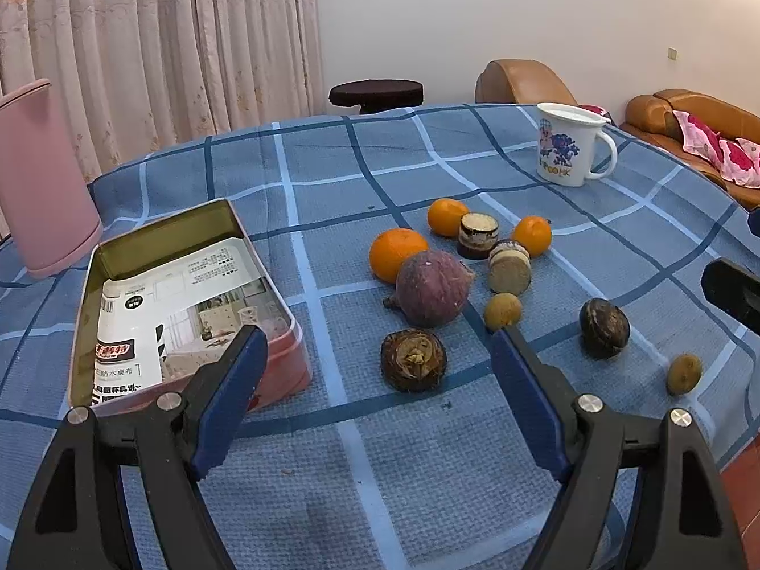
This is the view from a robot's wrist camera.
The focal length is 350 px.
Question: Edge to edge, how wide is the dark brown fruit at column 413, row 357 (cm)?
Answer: 3.8 cm.

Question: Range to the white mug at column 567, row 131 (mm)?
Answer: 376 mm.

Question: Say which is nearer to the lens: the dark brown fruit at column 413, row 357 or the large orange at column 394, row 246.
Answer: The dark brown fruit.

